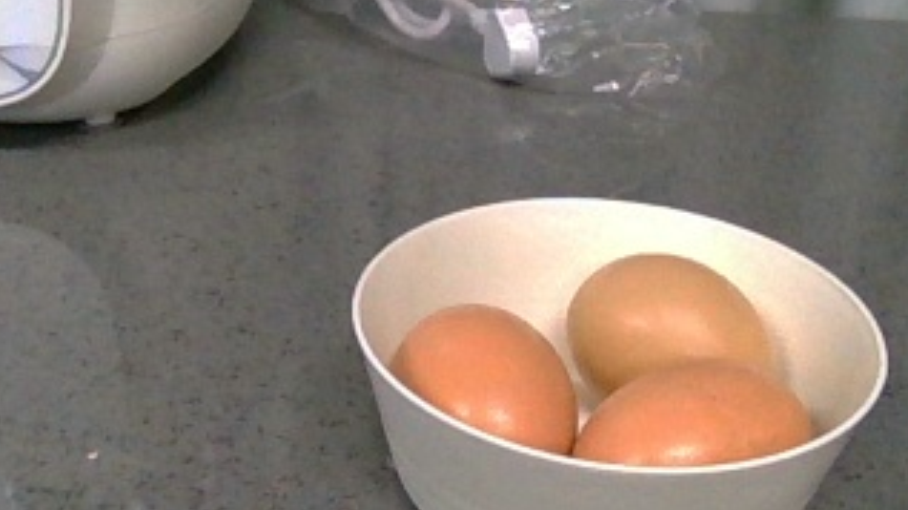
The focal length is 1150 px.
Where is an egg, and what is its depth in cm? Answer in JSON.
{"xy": [482, 365], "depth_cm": 25.1}
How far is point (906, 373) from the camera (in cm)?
32.8
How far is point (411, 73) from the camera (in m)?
0.549
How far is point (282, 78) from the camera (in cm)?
54.1
